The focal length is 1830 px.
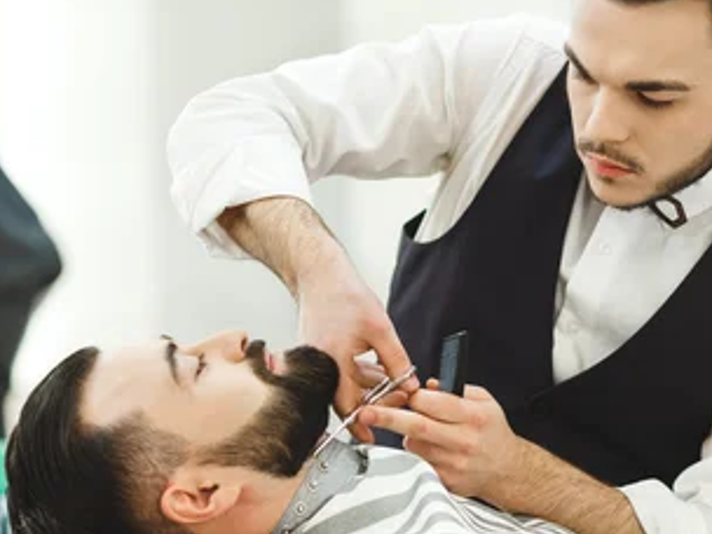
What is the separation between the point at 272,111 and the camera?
7.01 feet

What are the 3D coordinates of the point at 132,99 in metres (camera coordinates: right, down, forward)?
(-0.35, -0.27, 2.95)

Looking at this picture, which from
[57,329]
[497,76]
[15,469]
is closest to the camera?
[15,469]

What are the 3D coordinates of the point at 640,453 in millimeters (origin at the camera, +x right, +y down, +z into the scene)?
(334, 219, 2133)

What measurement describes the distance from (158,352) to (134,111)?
116cm

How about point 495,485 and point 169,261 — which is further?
point 169,261

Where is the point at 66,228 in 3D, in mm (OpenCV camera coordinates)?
(-457, -61, 2944)

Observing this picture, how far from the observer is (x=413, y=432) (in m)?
1.79

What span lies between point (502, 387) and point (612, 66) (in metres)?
0.40

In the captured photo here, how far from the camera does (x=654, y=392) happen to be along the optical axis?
210 cm

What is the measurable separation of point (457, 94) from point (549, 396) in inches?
15.4

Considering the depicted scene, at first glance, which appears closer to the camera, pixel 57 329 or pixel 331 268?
pixel 331 268

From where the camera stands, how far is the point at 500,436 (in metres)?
1.83

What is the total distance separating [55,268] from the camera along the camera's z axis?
2.95 metres

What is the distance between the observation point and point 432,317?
84.4 inches

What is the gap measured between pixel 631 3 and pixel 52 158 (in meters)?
1.26

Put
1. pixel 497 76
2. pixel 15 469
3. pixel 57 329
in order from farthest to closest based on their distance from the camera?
pixel 57 329 → pixel 497 76 → pixel 15 469

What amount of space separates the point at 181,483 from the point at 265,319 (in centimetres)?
119

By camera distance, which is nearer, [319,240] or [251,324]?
[319,240]

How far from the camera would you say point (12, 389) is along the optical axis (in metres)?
2.91

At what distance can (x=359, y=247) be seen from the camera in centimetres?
301

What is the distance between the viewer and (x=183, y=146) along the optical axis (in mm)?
2109

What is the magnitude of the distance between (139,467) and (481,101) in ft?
2.26
